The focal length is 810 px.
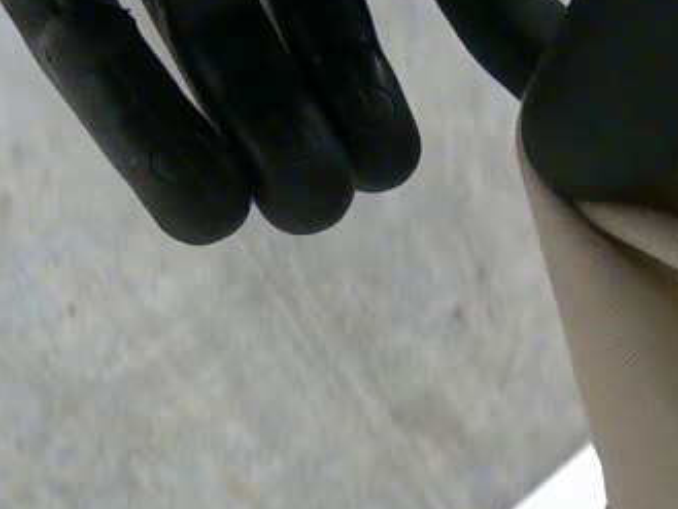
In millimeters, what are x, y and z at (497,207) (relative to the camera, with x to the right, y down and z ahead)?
(130, -39, 653)

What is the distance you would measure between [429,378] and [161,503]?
0.215 m

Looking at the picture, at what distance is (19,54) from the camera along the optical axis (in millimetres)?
564

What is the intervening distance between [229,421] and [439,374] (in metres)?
0.164

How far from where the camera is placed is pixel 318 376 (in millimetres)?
606

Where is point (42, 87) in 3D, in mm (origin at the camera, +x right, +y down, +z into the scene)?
(-203, -115, 566)

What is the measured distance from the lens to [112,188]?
1.887 ft

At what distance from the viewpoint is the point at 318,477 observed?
0.601 m

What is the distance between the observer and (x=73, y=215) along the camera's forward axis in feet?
1.868

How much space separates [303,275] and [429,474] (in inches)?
7.18

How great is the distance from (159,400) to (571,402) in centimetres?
32.7

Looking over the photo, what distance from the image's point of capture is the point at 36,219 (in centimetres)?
56.3

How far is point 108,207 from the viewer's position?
0.575 m

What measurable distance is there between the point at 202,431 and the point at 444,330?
0.197 metres

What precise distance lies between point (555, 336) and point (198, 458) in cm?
29.7

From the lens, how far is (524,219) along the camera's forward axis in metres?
0.659

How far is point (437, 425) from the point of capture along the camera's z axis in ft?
2.056

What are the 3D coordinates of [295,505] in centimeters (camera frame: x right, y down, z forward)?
(-3.1, 18.3, 59.6)
